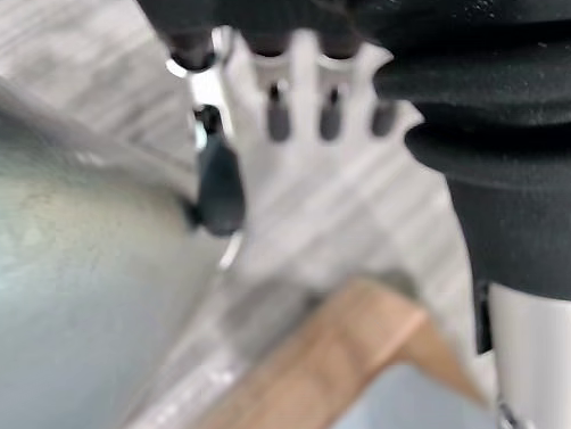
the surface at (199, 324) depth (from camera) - 52 cm
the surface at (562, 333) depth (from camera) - 8 cm
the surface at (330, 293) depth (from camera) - 59 cm
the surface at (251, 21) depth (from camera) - 9 cm
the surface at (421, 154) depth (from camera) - 8 cm
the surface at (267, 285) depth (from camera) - 55 cm
